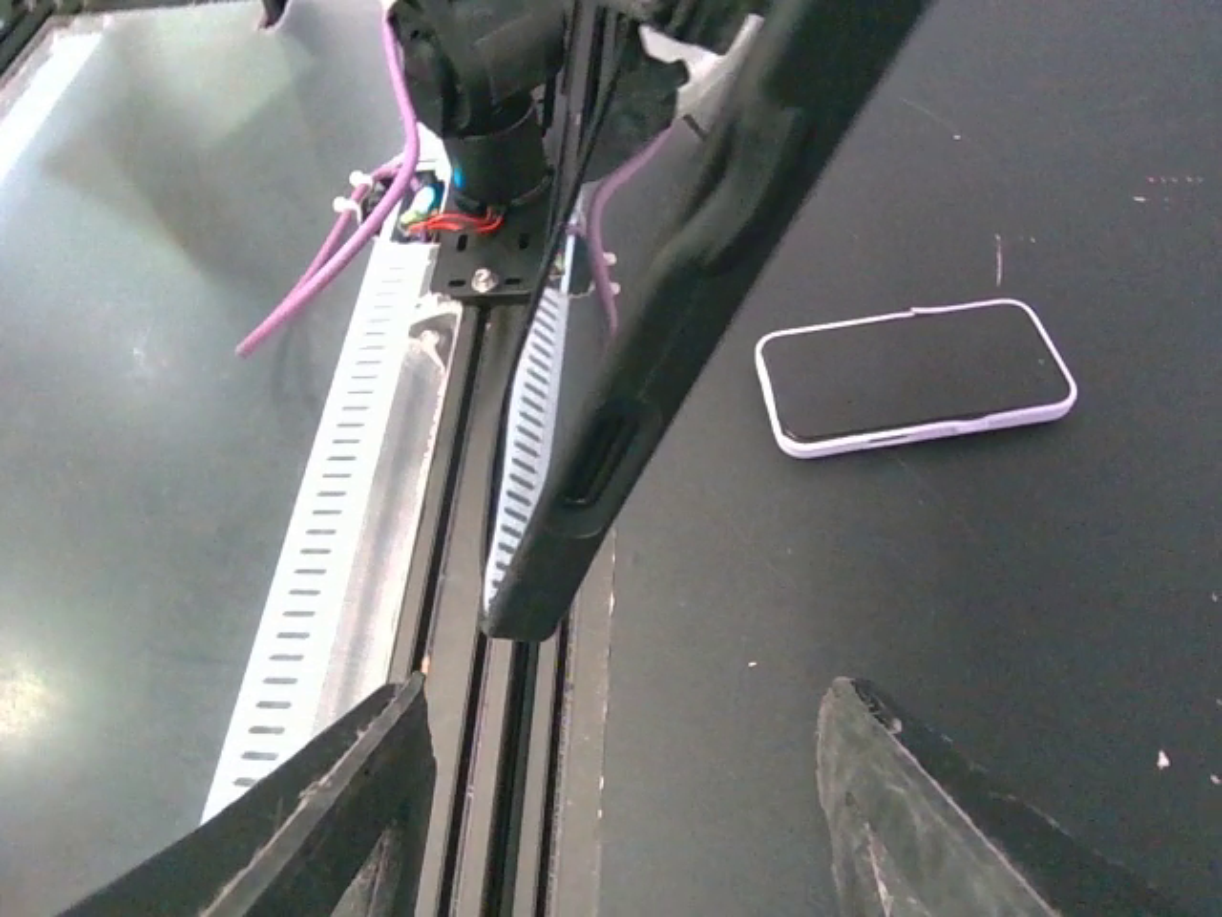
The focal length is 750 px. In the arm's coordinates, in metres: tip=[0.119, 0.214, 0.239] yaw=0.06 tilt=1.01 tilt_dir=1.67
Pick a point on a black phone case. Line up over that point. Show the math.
Black phone case: at (816, 62)
Where the gripper would land: (659, 857)
Gap right in the image ~ 0.021 m
Gap up in the image ~ 0.045 m
Image right, in the arm's axes = (cos(yaw), sin(yaw)) = (cos(0.06), sin(0.06)) = (0.998, 0.060)
Image up, in the arm's axes = (-sin(yaw), cos(yaw)) = (-0.060, 0.998)
Move = gap right * image right + gap up * image up = 0.021 * (0.998, 0.060) + 0.045 * (-0.060, 0.998) = (0.018, 0.046) m
New position = tip + move = (0.119, 0.214) + (0.018, 0.046) = (0.137, 0.260) m
Distance to move = sqrt(0.018**2 + 0.046**2) = 0.049 m
Lined up to begin with (within 0.02 m)? 0.049 >= 0.02, so no
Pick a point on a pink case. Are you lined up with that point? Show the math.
Pink case: at (1041, 411)
Where the gripper would land: (659, 857)
Gap right in the image ~ 0.194 m
Gap up in the image ~ 0.194 m
Image right, in the arm's axes = (cos(yaw), sin(yaw)) = (cos(0.06), sin(0.06)) = (0.998, 0.060)
Image up, in the arm's axes = (-sin(yaw), cos(yaw)) = (-0.060, 0.998)
Move = gap right * image right + gap up * image up = 0.194 * (0.998, 0.060) + 0.194 * (-0.060, 0.998) = (0.182, 0.205) m
New position = tip + move = (0.119, 0.214) + (0.182, 0.205) = (0.301, 0.419) m
Distance to move = sqrt(0.182**2 + 0.205**2) = 0.274 m
Lined up (within 0.02 m)? 0.274 >= 0.02, so no
